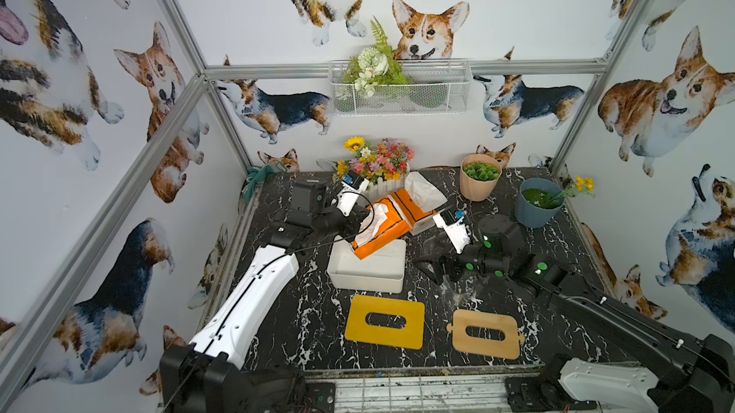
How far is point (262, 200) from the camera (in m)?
1.162
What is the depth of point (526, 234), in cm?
105.8
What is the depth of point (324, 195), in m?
0.628
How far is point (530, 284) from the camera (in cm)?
53.6
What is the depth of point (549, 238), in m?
1.047
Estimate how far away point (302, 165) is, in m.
1.262
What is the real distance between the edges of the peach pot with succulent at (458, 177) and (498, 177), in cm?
12.9
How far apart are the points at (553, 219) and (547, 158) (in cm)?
28.9
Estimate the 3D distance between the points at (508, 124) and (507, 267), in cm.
72.4
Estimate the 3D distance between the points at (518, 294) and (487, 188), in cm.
56.8
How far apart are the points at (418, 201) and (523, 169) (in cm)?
50.7
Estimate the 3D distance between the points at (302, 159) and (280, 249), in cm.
76.3
